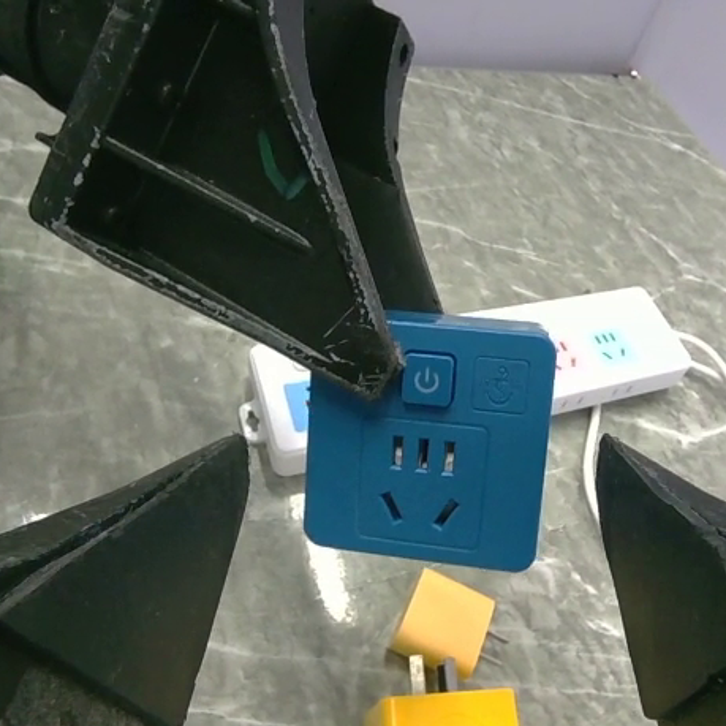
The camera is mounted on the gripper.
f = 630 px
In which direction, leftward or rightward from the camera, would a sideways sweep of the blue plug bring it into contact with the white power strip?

Rightward

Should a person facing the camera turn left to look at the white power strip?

Yes

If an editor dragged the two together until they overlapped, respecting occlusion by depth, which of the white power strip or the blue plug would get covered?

The white power strip

